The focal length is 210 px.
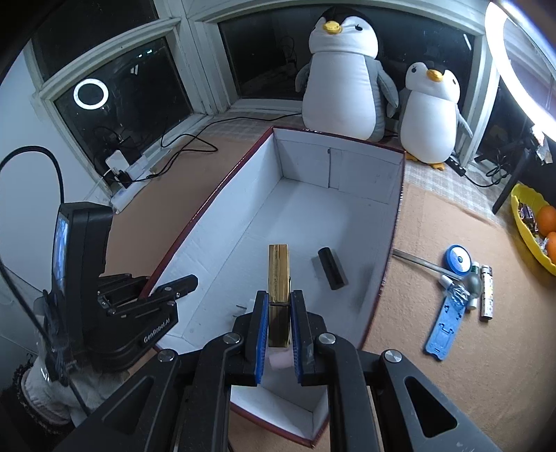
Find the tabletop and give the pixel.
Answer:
(452, 382)

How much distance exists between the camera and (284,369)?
0.206m

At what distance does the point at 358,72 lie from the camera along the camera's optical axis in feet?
0.873

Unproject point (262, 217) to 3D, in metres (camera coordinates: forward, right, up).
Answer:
(0.320, -0.025, 0.037)

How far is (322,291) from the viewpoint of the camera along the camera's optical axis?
0.248m

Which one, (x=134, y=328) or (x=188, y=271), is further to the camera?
(x=188, y=271)

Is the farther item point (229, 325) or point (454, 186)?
point (454, 186)

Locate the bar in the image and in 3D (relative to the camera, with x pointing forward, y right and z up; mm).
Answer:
[333, 268], at (246, 64, -31)

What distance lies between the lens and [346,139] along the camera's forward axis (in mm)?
244

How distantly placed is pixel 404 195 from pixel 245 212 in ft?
0.844

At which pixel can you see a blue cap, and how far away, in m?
(459, 257), 0.222 m

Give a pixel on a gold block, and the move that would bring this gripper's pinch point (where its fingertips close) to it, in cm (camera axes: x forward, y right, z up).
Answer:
(278, 275), offset (-0.7, -0.1, 1.7)

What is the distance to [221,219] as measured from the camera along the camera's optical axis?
0.815 feet

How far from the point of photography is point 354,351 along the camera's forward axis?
6.7 cm

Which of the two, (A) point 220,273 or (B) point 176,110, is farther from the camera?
(B) point 176,110

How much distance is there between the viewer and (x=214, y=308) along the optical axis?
25.4 cm

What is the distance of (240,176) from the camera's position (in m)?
0.253

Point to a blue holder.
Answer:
(445, 330)

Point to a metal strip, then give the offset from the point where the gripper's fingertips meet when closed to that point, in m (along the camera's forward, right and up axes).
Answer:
(417, 261), offset (0.112, 0.182, 0.011)

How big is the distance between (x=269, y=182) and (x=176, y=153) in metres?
0.325

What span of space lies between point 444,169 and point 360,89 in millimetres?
240

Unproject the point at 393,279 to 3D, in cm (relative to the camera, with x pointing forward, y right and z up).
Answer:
(24.0, 14.4, -4.8)

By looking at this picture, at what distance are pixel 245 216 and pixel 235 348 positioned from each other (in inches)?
9.53
